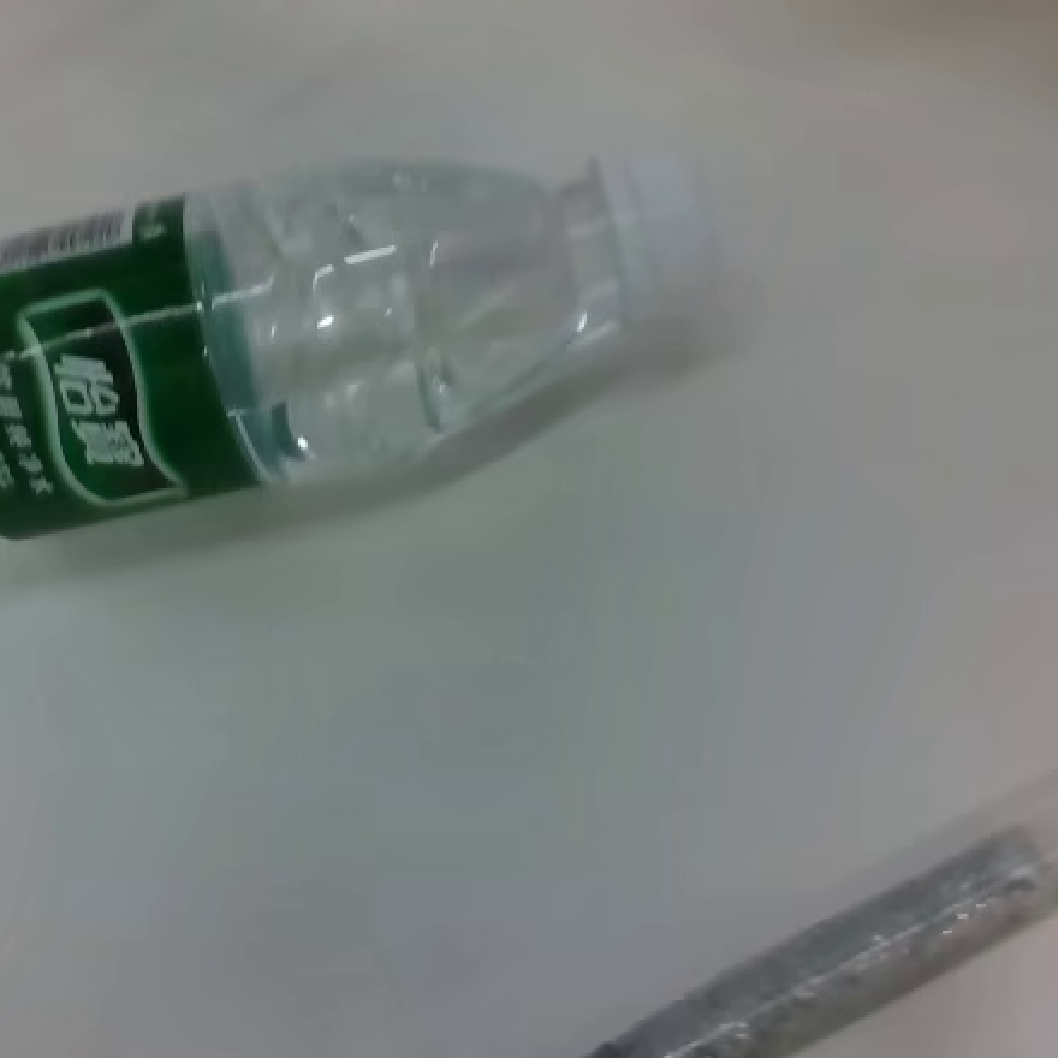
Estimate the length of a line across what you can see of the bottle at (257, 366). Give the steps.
Actual size ≈ 5.9 cm
Edge pixels: (221, 190), (281, 484)
Size in pixels = √((281 - 221)² + (484 - 190)²) = 300 px
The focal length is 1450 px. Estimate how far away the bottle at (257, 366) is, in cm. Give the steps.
Distance from the camera = focal length × actual size / size in pixels = 1450 × 5.9 / 300 = 28.5 cm
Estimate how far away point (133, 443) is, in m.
0.28
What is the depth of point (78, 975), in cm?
27.8
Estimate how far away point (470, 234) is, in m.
0.28
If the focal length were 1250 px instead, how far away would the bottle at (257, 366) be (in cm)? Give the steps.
Distance from the camera = focal length × actual size / size in pixels = 1250 × 5.9 / 300 = 24.6 cm
